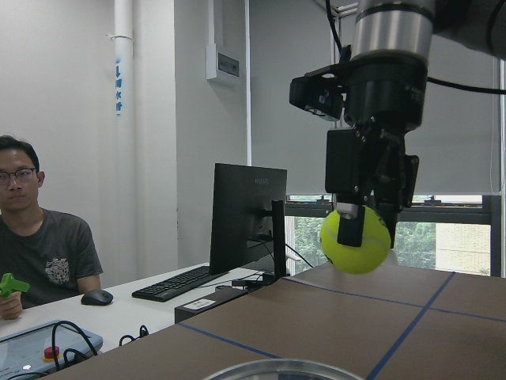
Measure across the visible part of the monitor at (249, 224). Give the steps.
Physical size ≈ 31.7 cm
Endpoints: (248, 263), (253, 166)
Apparent size = sqrt((253 - 248)^2 + (263 - 166)^2) = 97 px
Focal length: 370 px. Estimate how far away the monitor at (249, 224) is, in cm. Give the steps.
Distance from the camera = focal length * physical size / apparent size = 370 * 31.7 / 97 = 120.9 cm
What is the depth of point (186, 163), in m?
2.463
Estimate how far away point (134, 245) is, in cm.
258.4
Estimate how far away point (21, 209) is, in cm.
122.9
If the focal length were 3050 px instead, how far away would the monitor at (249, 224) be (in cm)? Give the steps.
Distance from the camera = focal length * physical size / apparent size = 3050 * 31.7 / 97 = 996.8 cm
